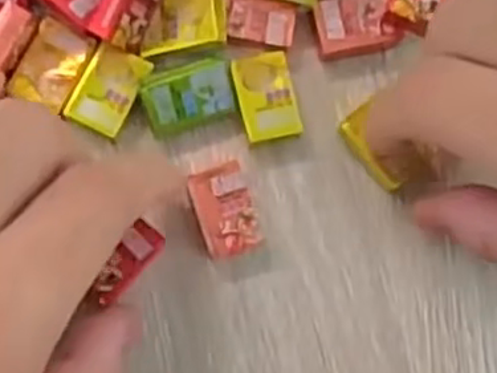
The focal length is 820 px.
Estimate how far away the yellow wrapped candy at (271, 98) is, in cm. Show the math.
Opposite edges: (257, 52), (276, 142)
Real size ≈ 2.8 cm
Size in the image = √((276 − 257)² + (142 − 52)²) = 92 px
Distance from the camera = focal length × real size / size in the image = 820 × 2.8 / 92 = 25.0 cm
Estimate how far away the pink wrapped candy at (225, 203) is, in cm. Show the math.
Opposite edges: (210, 165), (239, 256)
Real size ≈ 2.8 cm
Size in the image = √((239 − 210)² + (256 − 165)²) = 96 px
Distance from the camera = focal length × real size / size in the image = 820 × 2.8 / 96 = 23.9 cm
